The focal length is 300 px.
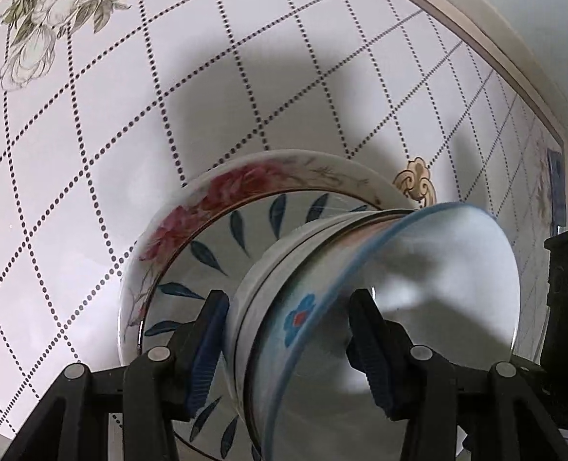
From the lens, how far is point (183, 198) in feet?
0.45

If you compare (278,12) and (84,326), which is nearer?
(84,326)

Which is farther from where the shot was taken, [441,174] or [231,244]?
[441,174]

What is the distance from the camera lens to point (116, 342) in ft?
0.54

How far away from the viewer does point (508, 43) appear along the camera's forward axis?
27.4 cm

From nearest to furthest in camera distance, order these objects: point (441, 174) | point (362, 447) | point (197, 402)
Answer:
1. point (197, 402)
2. point (362, 447)
3. point (441, 174)

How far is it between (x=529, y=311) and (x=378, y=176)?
39.1 cm

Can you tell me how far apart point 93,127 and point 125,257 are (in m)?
0.09

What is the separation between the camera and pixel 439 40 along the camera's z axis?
0.804 ft

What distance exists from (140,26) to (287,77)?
115 millimetres

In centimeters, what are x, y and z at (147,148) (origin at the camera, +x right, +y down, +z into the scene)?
(-8.5, -5.0, 16.6)

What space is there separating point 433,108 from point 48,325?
0.36m

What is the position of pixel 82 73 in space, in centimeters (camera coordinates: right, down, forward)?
(-13.5, -10.3, 14.6)

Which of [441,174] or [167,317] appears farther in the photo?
[441,174]

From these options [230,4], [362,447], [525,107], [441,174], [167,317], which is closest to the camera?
[362,447]

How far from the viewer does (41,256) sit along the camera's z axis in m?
0.14

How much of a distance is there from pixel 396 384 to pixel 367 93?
0.21 meters

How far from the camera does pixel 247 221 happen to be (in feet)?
0.50

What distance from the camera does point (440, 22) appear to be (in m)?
0.25

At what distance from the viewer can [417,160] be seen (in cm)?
23.4

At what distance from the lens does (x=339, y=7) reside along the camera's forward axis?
20.4 cm

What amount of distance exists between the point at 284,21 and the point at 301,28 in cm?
1.4

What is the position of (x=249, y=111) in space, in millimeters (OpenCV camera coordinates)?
(-23, -78, 185)
